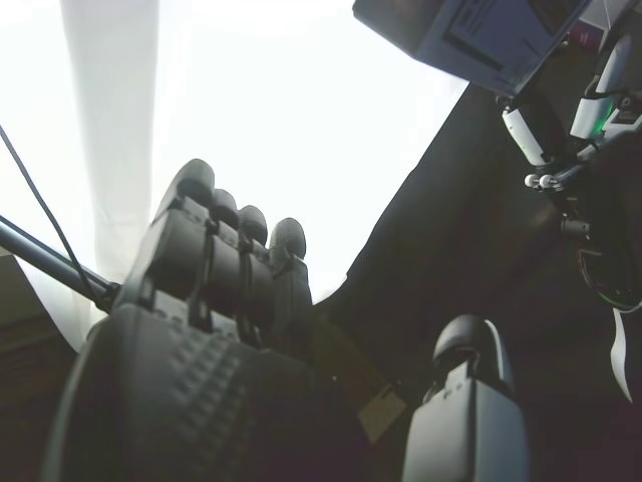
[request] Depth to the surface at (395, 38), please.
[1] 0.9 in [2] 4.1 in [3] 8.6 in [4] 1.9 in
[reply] 2
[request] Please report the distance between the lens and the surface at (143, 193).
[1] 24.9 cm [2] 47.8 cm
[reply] 1
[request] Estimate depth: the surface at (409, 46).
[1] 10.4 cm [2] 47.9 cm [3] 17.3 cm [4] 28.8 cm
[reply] 1
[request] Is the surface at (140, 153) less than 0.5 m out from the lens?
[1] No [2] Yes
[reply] 2
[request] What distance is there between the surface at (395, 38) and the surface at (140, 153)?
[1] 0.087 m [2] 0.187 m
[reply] 2
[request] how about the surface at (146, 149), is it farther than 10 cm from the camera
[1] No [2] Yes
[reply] 2
